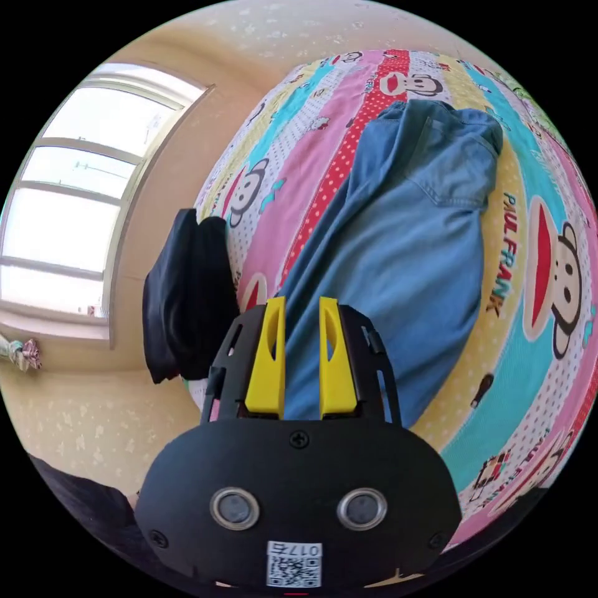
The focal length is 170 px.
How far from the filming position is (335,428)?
0.154ft

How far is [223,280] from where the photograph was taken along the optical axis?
12.81 inches

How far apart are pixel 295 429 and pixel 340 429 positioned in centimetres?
1.4

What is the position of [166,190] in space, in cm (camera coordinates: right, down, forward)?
(-72.5, -62.3, 64.7)

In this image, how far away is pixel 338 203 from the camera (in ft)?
0.697

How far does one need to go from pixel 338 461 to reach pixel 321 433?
0.035 ft

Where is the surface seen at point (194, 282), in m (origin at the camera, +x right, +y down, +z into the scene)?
(-0.200, -0.045, 0.289)

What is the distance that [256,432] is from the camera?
0.150 feet

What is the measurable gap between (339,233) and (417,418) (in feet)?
0.794

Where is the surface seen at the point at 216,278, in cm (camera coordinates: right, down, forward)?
(-16.5, -5.5, 31.6)

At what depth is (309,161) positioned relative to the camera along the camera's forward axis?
0.835 ft

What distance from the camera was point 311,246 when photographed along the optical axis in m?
0.229

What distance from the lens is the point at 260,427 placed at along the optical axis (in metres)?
0.047

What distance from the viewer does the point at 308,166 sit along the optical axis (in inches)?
10.06

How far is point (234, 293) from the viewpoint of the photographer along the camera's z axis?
33.4 cm
